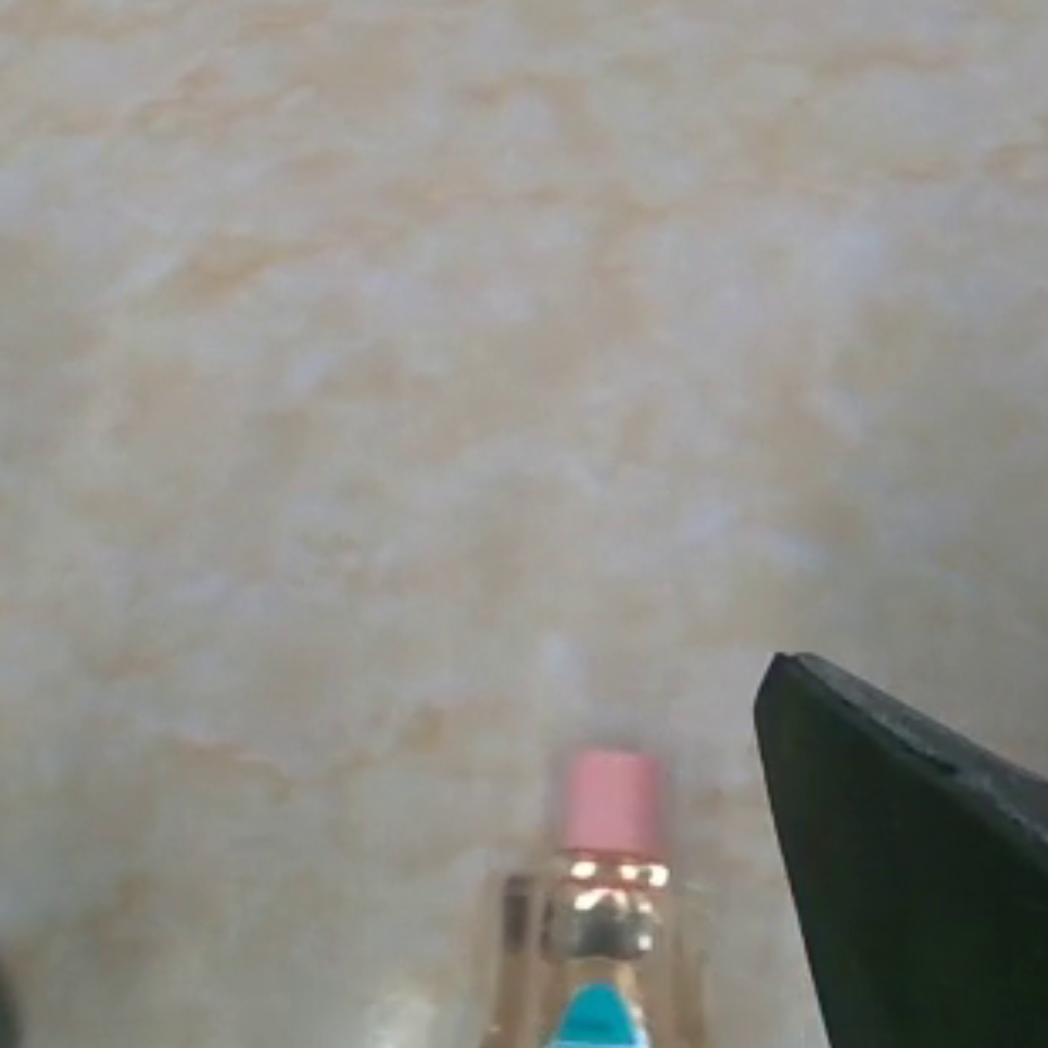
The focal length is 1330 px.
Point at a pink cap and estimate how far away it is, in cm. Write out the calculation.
Position in the image: (613, 792)
Edge pixels: (611, 752), (611, 853)
Size in the image = 853 - 752 = 101 px
Physical size: about 3.0 cm
Distance from the camera = focal length * physical size / size in the image = 1330 * 3.0 / 101 = 39.5 cm
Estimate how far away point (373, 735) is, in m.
0.460
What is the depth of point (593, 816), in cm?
40.1
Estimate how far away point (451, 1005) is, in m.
0.423
